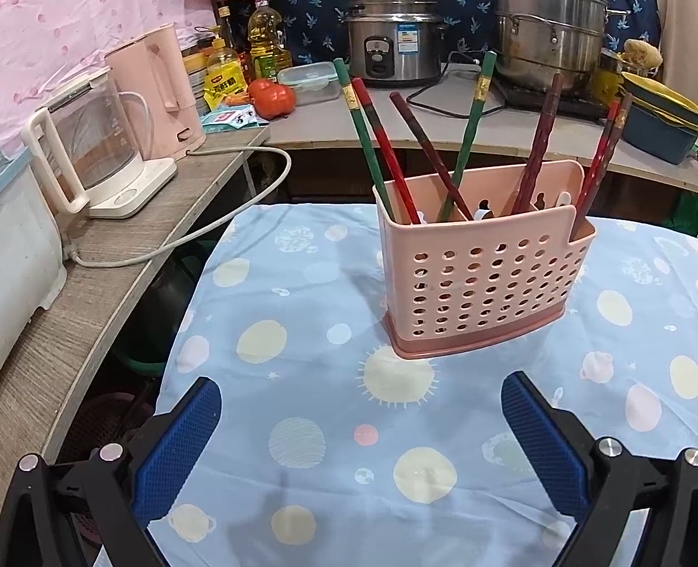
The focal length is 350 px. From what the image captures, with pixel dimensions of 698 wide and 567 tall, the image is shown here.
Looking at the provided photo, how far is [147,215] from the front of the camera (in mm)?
427

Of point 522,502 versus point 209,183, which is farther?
point 209,183

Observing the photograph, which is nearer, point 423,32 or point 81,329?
point 81,329

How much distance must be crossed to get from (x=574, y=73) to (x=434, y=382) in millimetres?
740

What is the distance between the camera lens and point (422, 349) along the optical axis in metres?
0.304

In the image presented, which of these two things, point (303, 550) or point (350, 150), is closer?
point (303, 550)

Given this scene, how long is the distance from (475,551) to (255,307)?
1.041 ft

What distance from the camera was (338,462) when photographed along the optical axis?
24.9 cm

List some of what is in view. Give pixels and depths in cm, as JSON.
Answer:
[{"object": "tomato", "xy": [271, 98], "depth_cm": 65.2}, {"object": "rice cooker", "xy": [394, 42], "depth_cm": 65.8}, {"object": "counter", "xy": [334, 126], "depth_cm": 61.6}, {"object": "pink perforated utensil holder", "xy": [476, 270], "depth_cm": 23.6}, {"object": "stacked steel steamer pot", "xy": [547, 19], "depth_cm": 46.6}, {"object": "blue planet-print tablecloth", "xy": [301, 394], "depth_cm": 29.6}]

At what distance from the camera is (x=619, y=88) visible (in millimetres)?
498

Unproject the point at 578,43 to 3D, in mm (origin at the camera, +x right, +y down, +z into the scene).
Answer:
(486, -508, 481)

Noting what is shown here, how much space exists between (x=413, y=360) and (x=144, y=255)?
327 mm

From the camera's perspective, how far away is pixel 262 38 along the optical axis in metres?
0.732

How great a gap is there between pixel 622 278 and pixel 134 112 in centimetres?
76.2

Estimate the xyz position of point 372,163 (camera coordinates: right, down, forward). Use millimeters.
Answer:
(16, -84, 234)

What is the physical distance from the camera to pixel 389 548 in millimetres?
197

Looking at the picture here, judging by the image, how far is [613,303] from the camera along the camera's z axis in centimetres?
30.6

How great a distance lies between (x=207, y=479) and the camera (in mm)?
244
